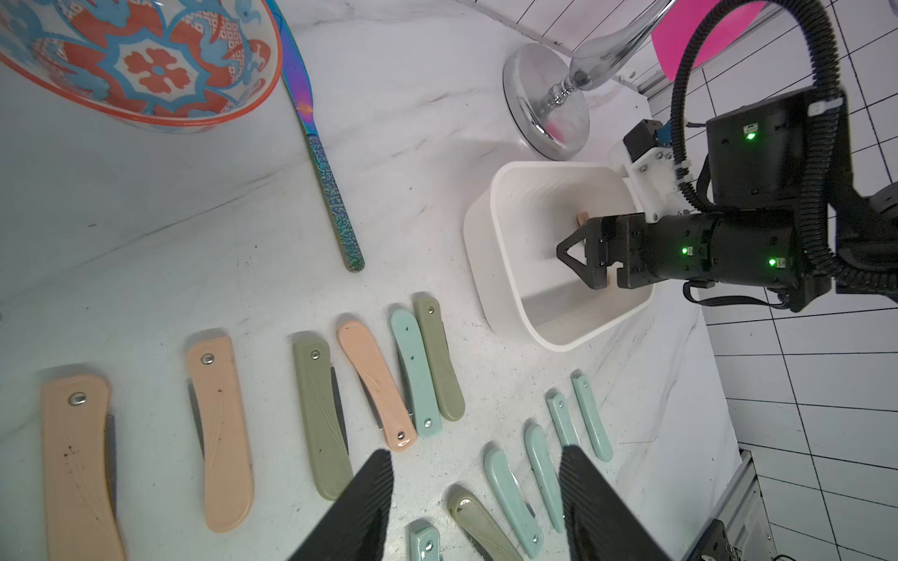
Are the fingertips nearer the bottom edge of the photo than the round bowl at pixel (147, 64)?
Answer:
yes
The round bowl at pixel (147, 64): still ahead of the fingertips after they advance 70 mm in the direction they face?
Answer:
yes
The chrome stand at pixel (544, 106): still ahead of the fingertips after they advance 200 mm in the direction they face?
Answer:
yes
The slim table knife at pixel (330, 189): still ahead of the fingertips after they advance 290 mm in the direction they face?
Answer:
no
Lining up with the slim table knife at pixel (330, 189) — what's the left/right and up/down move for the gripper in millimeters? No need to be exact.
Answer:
104 mm left, 38 mm up
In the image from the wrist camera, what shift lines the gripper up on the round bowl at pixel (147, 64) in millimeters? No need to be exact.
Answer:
192 mm left, 112 mm up
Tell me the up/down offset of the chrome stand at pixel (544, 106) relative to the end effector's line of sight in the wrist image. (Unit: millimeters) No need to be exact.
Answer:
94 mm up
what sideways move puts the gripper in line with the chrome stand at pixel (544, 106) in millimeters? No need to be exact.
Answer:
103 mm right
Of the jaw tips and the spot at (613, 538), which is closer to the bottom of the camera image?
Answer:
the spot at (613, 538)
